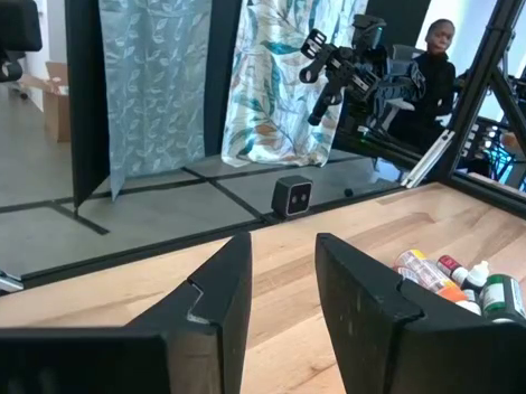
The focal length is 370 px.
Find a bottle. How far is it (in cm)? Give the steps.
Position in the image: (435, 277)
Opposite edges: (402, 254), (463, 300)
Span in pixels = √((463 - 402)² + (300 - 254)²) = 76 px
Actual span ≈ 7.7 cm
Distance = focal length · actual span / span in pixels = 370 · 7.7 / 76 = 37.5 cm
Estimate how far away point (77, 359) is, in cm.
3.5
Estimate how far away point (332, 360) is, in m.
0.29
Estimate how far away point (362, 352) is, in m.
0.08
